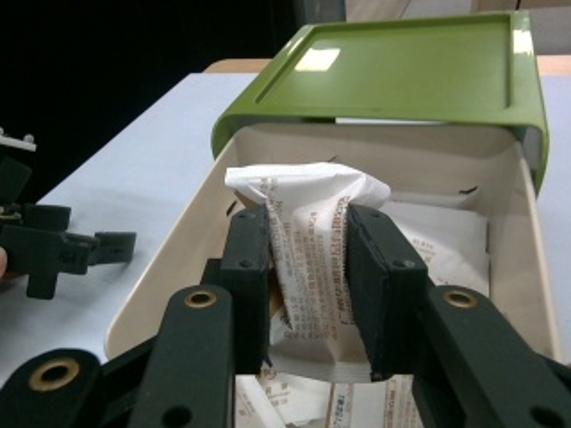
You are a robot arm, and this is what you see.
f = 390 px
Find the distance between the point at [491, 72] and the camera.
about 18.3 cm
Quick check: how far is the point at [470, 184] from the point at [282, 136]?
about 9.5 cm
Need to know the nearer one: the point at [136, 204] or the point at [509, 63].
the point at [509, 63]
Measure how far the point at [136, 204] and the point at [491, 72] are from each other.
about 31.0 cm
